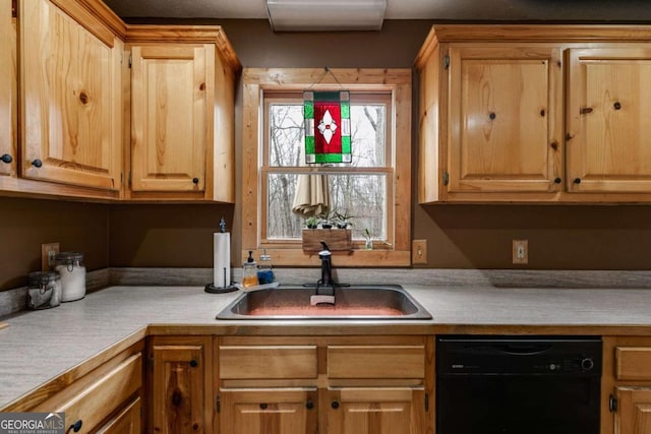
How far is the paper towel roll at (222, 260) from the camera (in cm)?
187.8
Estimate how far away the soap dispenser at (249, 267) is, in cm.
194.7
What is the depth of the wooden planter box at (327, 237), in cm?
206.4
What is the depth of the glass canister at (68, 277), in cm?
165.5
